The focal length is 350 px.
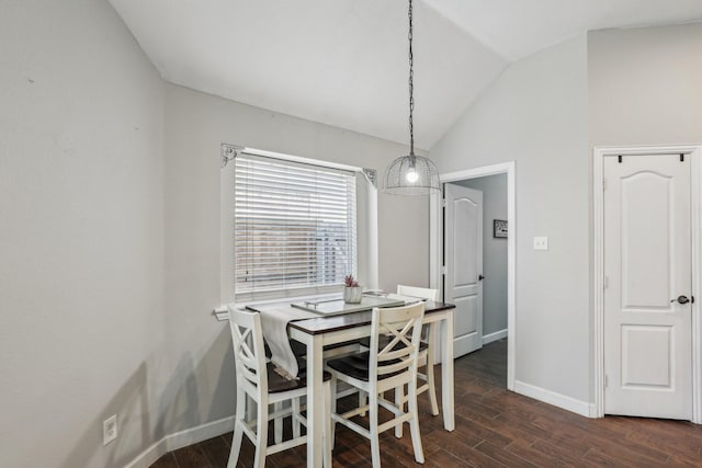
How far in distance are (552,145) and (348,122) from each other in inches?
71.8

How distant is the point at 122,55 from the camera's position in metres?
1.91

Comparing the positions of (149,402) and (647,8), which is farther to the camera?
(647,8)

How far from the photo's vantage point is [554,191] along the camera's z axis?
3.03 meters

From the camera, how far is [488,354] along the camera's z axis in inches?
169

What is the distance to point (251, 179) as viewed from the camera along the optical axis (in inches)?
111

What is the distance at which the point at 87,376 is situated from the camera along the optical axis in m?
1.62

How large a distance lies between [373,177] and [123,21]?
2.29 metres

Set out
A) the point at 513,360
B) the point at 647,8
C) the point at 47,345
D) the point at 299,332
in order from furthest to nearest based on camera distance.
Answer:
1. the point at 513,360
2. the point at 647,8
3. the point at 299,332
4. the point at 47,345

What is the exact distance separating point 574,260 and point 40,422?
11.4 ft

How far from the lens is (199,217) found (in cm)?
247

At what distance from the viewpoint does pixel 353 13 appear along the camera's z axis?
8.02 ft

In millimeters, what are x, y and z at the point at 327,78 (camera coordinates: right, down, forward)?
(-190, -1256, 2811)

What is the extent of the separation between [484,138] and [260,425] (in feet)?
10.5

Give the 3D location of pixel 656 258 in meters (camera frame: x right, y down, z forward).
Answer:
(2.41, 0.19, 2.75)

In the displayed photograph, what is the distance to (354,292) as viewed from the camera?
2.73 metres

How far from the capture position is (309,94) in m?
2.87

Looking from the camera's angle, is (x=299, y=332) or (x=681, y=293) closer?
(x=299, y=332)

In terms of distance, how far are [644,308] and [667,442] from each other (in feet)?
3.07

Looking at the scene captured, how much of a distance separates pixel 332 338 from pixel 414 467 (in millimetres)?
961

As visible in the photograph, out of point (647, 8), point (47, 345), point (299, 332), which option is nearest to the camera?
point (47, 345)

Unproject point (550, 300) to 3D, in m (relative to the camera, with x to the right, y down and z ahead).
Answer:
(1.74, 0.59, 3.05)

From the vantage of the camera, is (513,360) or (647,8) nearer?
(647,8)
